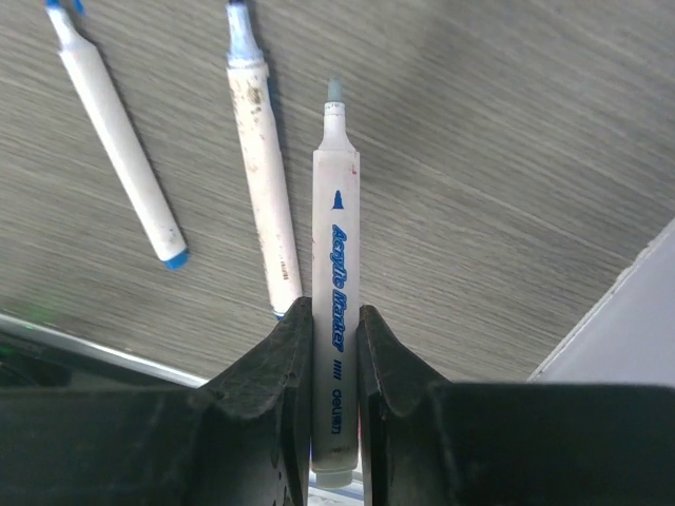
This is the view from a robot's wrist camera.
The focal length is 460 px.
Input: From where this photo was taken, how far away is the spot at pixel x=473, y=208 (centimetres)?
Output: 19.8 cm.
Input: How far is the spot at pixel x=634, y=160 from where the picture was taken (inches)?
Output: 7.3 in.
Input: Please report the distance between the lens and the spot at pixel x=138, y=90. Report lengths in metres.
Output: 0.175 m.
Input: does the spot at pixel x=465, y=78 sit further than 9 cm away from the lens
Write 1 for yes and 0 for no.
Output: 1
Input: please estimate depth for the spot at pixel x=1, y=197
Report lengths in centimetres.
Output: 19.9 cm.
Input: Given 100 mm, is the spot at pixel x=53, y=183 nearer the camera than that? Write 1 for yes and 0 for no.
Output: 0
